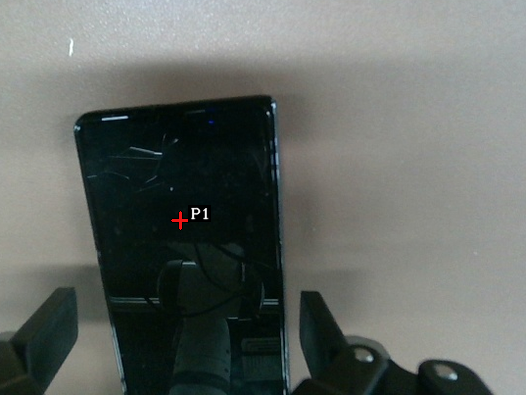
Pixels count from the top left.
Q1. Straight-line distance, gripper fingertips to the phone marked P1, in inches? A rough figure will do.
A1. 2 in

